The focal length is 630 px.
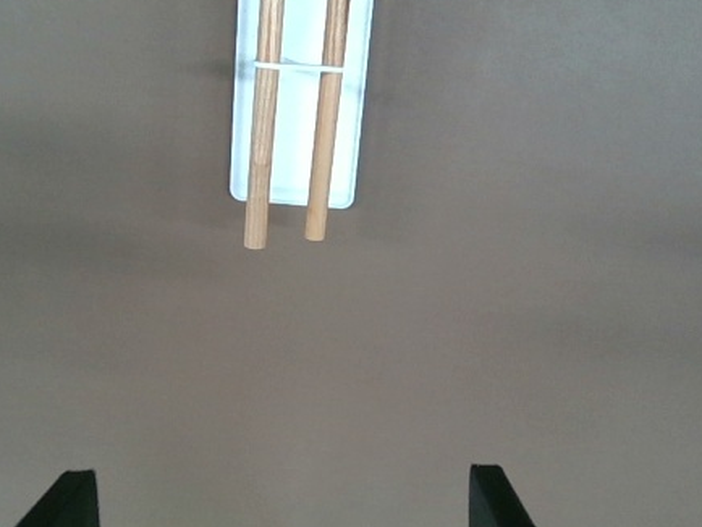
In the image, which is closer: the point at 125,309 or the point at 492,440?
the point at 125,309

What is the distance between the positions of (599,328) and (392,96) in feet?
0.957

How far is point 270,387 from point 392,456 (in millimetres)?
141

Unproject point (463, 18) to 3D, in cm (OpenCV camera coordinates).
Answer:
(9.0, -19.6, 49.7)

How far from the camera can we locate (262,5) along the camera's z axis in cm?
36.1

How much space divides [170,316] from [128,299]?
0.040 m

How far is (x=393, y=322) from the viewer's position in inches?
22.83

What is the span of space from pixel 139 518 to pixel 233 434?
0.457 feet

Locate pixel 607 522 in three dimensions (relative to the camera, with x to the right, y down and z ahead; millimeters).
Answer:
(267, 270, 669)

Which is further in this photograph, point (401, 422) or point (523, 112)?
point (401, 422)

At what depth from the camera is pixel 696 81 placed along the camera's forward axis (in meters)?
0.525

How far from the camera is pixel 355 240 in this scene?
21.72 inches

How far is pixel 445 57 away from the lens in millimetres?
506

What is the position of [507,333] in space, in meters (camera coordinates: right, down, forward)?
(0.144, 0.065, 0.591)

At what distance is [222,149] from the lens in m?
0.518

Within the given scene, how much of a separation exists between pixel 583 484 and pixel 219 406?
37.6cm

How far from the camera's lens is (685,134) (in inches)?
21.25

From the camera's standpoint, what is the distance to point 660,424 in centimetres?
63.4

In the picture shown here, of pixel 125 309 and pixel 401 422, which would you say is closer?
pixel 125 309

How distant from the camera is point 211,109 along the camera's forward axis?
19.95 inches

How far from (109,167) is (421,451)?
397 millimetres

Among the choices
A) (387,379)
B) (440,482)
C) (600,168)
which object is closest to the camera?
(600,168)

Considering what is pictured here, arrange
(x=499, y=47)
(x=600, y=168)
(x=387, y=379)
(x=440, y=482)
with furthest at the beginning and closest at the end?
(x=440, y=482), (x=387, y=379), (x=600, y=168), (x=499, y=47)
